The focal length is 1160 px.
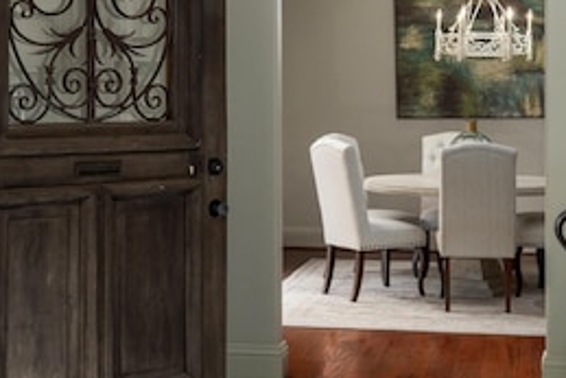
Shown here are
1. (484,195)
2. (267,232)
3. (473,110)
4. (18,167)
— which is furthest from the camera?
(473,110)

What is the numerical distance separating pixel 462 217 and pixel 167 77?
310 centimetres

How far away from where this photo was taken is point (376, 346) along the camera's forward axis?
581 centimetres

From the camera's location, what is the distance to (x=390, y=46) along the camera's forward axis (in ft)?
30.2

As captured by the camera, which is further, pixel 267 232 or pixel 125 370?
pixel 267 232

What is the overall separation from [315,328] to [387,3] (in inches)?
148

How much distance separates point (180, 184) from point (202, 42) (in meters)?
0.48

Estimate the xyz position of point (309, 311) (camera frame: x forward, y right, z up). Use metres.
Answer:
(6.70, 0.15, -0.70)

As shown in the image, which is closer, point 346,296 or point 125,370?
point 125,370

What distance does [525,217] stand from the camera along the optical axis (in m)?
7.15

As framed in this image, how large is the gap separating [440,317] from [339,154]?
1081mm

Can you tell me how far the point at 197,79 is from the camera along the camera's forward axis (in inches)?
153

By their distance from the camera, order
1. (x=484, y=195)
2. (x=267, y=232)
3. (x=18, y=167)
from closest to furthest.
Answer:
(x=18, y=167), (x=267, y=232), (x=484, y=195)

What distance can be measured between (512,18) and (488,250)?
2.57 metres

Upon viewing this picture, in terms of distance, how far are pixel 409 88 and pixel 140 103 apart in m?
5.60

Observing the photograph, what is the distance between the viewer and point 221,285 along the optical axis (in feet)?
13.1

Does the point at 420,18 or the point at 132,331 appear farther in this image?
the point at 420,18

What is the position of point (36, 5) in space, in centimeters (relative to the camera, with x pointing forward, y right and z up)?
(357, -76, 57)

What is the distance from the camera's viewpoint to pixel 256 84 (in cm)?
506

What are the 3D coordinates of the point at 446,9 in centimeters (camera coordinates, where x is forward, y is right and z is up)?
(906, 129, 141)

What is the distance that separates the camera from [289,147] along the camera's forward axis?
30.9 feet

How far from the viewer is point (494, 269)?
26.2 ft

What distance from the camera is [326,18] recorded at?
30.4 feet
